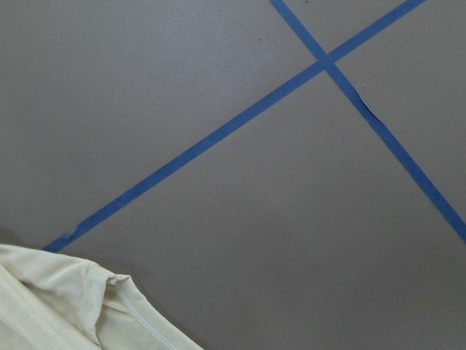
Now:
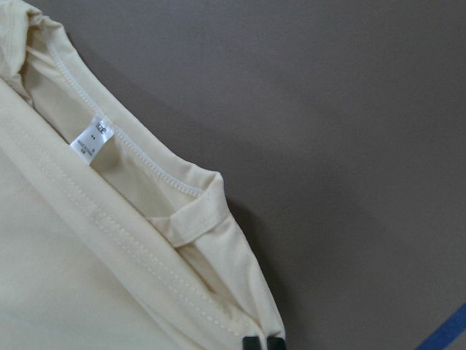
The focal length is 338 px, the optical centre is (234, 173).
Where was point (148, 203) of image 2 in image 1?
out of view
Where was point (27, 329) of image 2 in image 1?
out of view
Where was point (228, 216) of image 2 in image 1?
out of view
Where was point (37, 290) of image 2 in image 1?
out of view
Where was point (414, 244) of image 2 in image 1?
out of view
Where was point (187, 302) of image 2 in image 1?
out of view
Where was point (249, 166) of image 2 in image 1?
out of view
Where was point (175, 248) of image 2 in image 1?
out of view
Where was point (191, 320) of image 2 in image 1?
out of view
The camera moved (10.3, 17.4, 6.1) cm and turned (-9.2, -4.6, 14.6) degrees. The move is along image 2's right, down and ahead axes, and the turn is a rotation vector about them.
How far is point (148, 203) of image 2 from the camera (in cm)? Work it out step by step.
Match in image 1: out of view, so can't triangulate
Estimated depth ≈ 20.1 cm
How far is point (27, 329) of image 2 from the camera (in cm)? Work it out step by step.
Match in image 1: out of view, so can't triangulate
Estimated depth ≈ 21.9 cm
